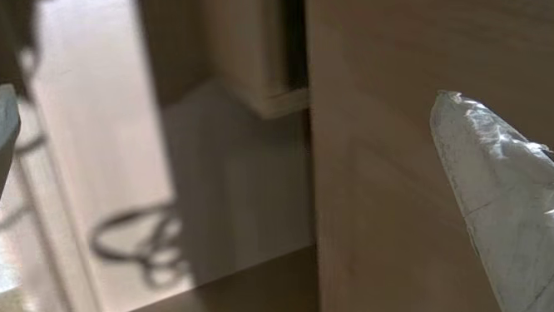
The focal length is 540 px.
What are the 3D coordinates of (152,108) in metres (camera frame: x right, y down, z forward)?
(-0.120, -0.046, 0.506)

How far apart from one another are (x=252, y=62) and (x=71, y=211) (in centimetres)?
24.1

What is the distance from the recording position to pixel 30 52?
1.414 ft

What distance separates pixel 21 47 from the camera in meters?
0.42

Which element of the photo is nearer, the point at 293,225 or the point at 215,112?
the point at 215,112

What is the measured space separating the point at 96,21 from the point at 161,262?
0.903ft

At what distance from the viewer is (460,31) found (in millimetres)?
230

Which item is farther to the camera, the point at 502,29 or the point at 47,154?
the point at 47,154

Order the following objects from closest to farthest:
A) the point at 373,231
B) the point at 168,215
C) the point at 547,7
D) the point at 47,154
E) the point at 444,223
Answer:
the point at 547,7 → the point at 444,223 → the point at 373,231 → the point at 47,154 → the point at 168,215

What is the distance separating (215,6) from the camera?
0.45 m

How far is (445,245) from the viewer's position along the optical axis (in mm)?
283

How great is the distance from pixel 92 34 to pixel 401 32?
0.29 meters

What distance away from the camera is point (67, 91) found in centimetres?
45.9

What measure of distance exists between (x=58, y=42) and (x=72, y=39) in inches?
0.49

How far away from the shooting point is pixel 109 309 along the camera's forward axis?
1.913ft

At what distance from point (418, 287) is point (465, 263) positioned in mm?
48

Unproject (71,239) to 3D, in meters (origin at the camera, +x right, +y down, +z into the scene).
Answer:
(-0.207, 0.084, 0.520)

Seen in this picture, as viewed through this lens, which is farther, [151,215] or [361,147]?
[151,215]

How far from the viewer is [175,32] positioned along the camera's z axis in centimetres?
48.5

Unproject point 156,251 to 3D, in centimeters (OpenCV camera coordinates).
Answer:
(-13.2, 10.4, 57.8)

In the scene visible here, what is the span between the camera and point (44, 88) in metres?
0.45

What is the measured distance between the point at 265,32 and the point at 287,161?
0.23 meters

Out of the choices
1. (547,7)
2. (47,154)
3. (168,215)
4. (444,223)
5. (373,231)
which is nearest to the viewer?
(547,7)
